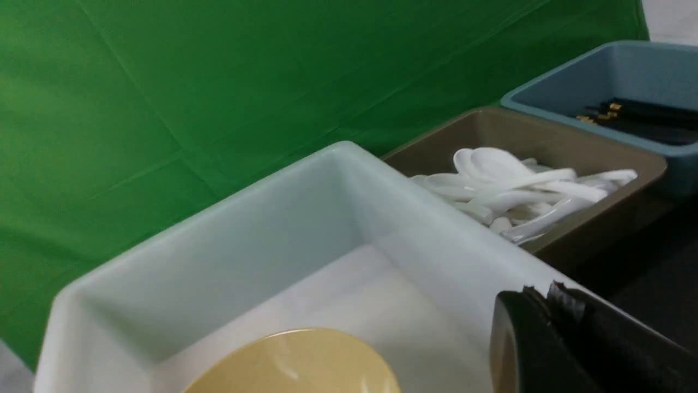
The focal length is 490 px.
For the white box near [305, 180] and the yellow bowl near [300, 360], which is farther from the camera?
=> white box
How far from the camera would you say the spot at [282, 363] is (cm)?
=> 43.1
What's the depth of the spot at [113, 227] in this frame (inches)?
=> 24.2
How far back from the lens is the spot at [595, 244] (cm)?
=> 49.9
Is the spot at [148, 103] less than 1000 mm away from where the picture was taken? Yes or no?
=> Yes.
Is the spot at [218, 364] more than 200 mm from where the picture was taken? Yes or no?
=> Yes.
